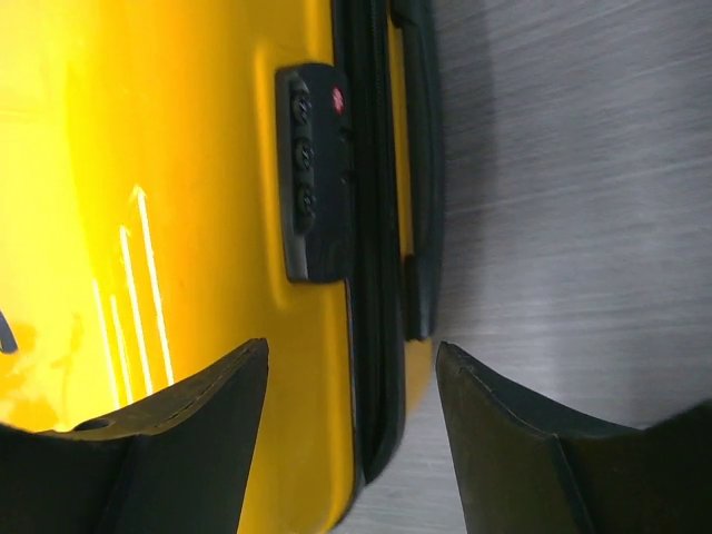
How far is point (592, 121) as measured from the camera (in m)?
0.263

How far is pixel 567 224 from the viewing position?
28.1 cm

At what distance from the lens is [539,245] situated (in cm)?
29.2

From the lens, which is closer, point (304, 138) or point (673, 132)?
point (304, 138)

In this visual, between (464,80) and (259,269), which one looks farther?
(464,80)

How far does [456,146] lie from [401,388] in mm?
172

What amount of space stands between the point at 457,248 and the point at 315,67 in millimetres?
184

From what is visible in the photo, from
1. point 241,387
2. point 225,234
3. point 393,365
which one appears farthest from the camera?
point 393,365

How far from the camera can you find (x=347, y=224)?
0.620ft

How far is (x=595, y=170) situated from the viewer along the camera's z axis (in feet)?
0.877

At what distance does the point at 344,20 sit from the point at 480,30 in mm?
136

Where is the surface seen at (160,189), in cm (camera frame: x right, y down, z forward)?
(-7.3, -2.8, 16.0)

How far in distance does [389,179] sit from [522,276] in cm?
14.4

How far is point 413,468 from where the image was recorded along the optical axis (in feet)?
1.241

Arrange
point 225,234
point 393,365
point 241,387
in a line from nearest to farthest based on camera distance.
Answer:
point 241,387 < point 225,234 < point 393,365

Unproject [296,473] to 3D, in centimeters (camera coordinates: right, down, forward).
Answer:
(-2.7, 9.0, 18.9)

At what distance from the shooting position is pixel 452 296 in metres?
0.328

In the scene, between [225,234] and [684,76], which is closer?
[225,234]

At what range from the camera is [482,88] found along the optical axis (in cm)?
28.8

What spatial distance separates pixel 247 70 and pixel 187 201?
0.054m

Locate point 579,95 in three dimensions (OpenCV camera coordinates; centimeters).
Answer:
(13.5, -10.5, 26.3)

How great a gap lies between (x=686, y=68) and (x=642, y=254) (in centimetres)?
10.5

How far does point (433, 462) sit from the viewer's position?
1.207 ft
